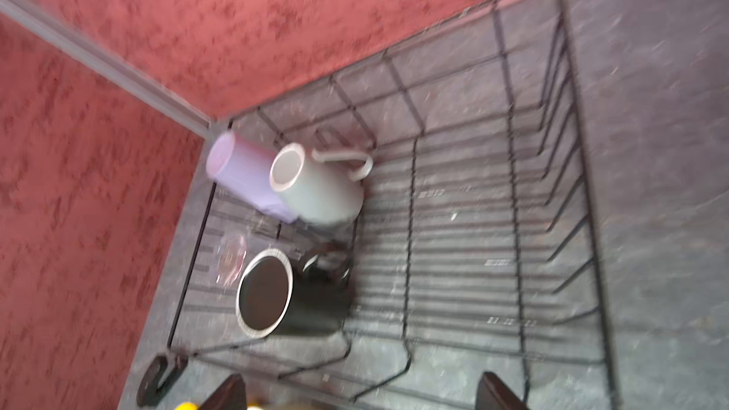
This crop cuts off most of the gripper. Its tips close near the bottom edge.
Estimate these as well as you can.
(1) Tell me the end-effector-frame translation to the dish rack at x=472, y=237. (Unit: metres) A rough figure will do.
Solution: Right: 0.12 m; down: 0.08 m; forward: 0.23 m.
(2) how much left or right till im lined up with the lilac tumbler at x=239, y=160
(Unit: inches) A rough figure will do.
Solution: Left: 6 in.
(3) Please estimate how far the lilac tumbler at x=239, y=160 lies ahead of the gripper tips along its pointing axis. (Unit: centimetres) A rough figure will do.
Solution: ~30 cm.
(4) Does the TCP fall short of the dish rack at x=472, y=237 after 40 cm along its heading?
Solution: No.
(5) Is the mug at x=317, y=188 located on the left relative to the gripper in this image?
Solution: Yes.
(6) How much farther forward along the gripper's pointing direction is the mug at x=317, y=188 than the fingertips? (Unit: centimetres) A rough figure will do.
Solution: ~26 cm.
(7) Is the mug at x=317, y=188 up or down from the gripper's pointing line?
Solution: Down.
